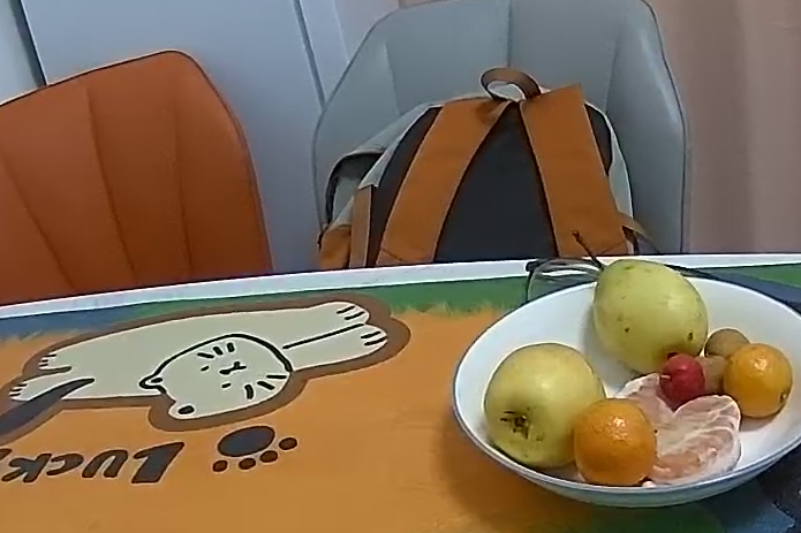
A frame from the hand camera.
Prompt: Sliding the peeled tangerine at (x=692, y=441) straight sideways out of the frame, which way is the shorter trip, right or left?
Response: Right

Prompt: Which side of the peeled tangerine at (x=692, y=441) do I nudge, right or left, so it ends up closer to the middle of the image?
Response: Right

